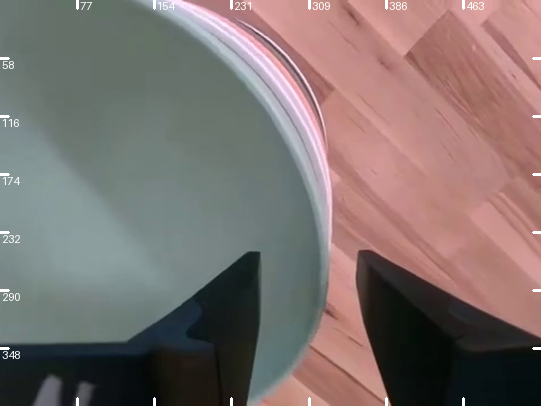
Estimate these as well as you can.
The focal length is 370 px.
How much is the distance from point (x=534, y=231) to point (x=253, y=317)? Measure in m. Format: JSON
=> {"estimate_m": 0.274}
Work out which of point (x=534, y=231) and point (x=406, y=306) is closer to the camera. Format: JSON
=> {"estimate": "point (x=406, y=306)"}
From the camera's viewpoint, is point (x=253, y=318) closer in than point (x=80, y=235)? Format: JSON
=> {"estimate": true}
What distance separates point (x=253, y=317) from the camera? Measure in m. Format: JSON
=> {"estimate_m": 0.087}
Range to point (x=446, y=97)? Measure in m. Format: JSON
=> {"estimate_m": 0.246}
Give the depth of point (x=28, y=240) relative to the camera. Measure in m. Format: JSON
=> {"estimate_m": 0.145}
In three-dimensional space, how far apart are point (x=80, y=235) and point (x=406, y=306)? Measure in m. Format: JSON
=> {"estimate_m": 0.135}
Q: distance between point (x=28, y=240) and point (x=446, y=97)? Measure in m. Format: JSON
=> {"estimate_m": 0.254}
